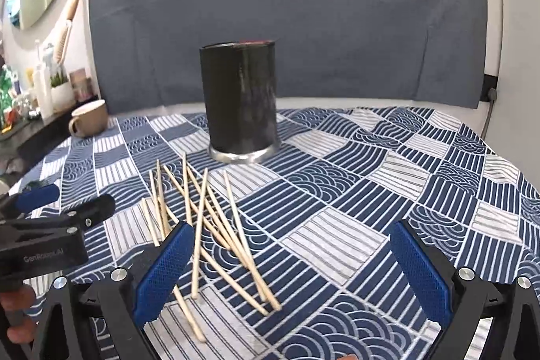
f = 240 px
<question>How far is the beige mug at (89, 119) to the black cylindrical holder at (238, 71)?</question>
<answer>about 41.9 cm</answer>
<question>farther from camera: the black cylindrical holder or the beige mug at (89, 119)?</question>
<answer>the beige mug</answer>
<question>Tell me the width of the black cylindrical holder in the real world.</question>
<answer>about 9.6 cm</answer>
